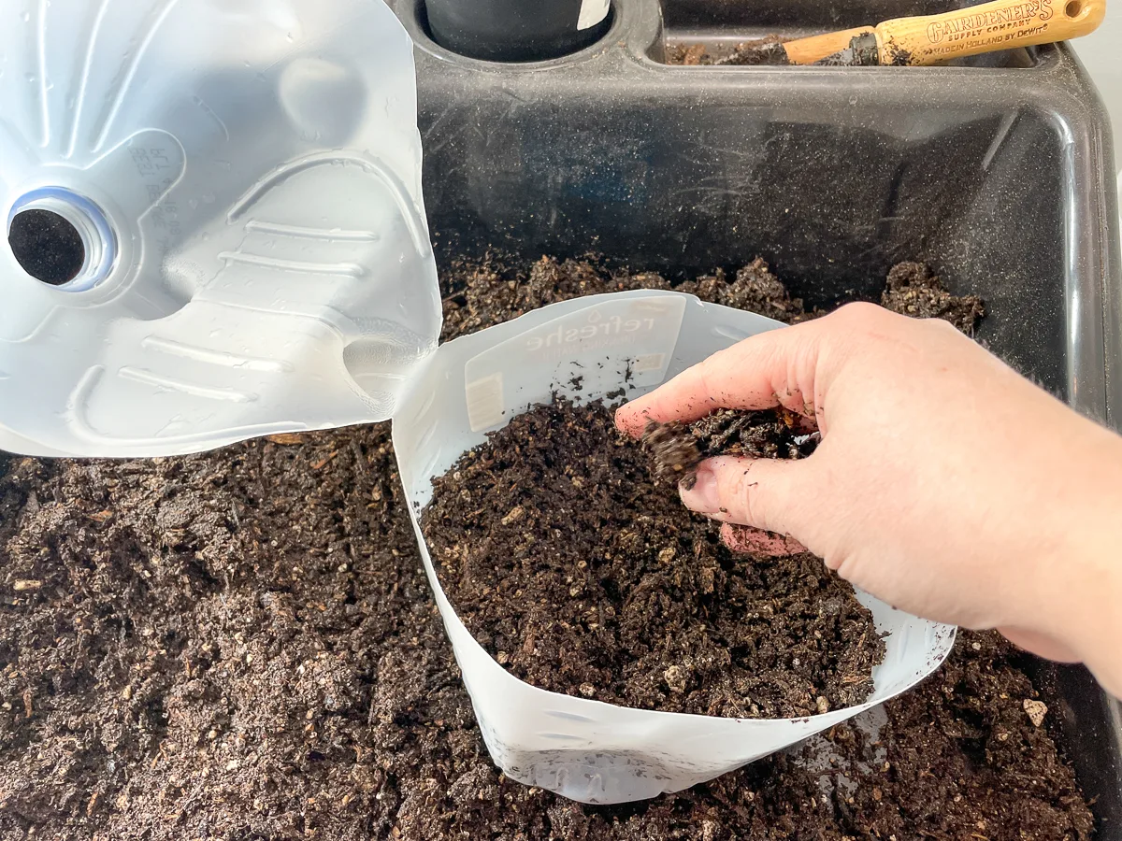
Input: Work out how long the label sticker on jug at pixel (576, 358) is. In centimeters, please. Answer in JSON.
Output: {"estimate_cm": 8.5}
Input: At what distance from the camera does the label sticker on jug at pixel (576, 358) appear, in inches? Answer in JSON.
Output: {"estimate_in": 14.2}
